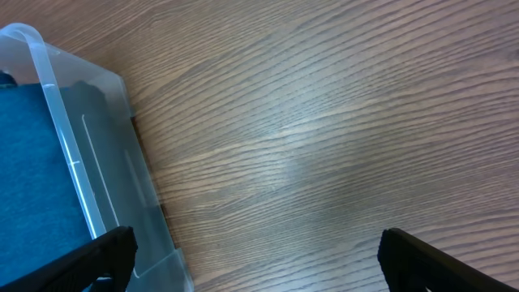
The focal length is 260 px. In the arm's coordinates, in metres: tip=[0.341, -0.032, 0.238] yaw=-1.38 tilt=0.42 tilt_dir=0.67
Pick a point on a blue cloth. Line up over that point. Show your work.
Blue cloth: pixel (44, 230)
Spot straight below the gripper: (297, 161)
Offset right in the picture ≈ -0.250 m
Offset up in the picture ≈ -0.065 m
Picture right, in the arm's axes = (cos(yaw), sin(yaw)) = (cos(-1.38), sin(-1.38)) = (0.190, -0.982)
Picture up, in the arm's axes = (-sin(yaw), cos(yaw)) = (0.982, 0.190)
Move = offset right * picture right + offset up * picture up = -0.250 * (0.190, -0.982) + (-0.065) * (0.982, 0.190) = (-0.111, 0.233) m
New position = tip + move = (0.341, -0.032) + (-0.111, 0.233) = (0.230, 0.201) m
Distance to move = sqrt((-0.111)^2 + 0.233^2) = 0.258 m
Lined up before the move (within 0.02 m)? 0.258 >= 0.02, so no
